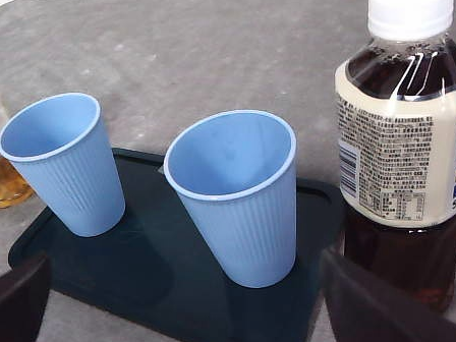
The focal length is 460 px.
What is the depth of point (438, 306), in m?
0.278
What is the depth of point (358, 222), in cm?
24.7
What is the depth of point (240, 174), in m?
0.338
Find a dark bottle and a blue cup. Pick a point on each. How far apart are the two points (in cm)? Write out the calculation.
Dark bottle: at (413, 91), depth ≈ 18.5 cm
Blue cup: at (230, 165), depth ≈ 33.4 cm
Offset across the image ≈ 6.7 cm
Depth offset = 33.4 - 18.5 = 14.9 cm
Total distance = sqrt(offset across the image^2 + depth offset^2) = sqrt(6.7^2 + 14.9^2) = 16.3 cm
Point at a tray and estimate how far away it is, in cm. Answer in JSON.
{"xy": [151, 272], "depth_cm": 36.2}
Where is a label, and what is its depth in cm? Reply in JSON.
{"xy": [408, 153], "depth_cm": 19.7}
